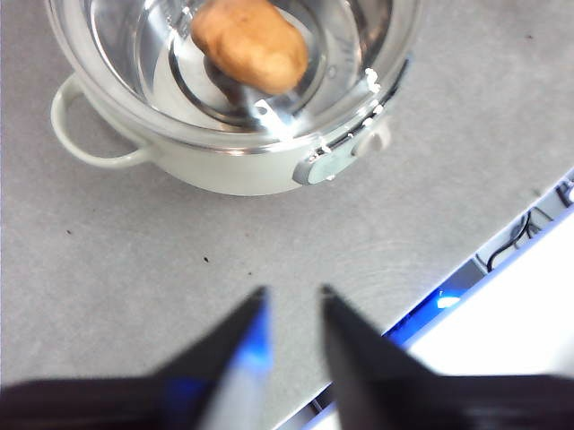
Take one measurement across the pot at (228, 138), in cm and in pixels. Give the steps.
Actual size: about 21.5 cm
Edges: (55, 97), (390, 97)
Size in the image = 390 - 55 = 335 px
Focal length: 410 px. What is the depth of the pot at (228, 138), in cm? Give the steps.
Distance = focal length * actual size / size in the image = 410 * 21.5 / 335 = 26.3 cm
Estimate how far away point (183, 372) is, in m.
0.08
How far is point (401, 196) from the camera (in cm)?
39.0
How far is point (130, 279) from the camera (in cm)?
37.1
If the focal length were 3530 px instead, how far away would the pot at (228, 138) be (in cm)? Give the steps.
Distance = focal length * actual size / size in the image = 3530 * 21.5 / 335 = 226.6 cm
